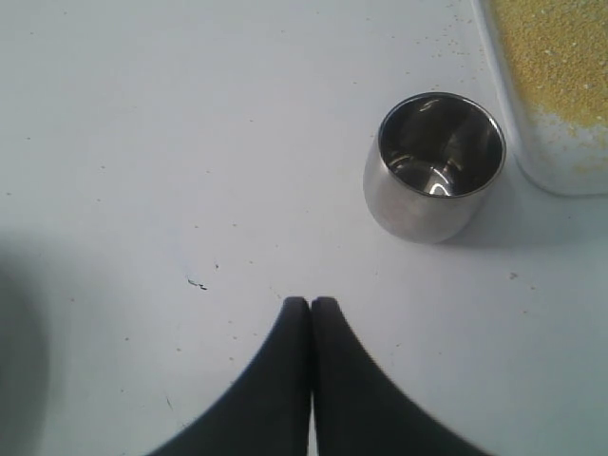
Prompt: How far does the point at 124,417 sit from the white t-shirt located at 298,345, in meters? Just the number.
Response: Not in this picture.

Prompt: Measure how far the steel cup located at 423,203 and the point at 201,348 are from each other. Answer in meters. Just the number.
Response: 0.155

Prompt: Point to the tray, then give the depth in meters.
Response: 546,166, 0.329m

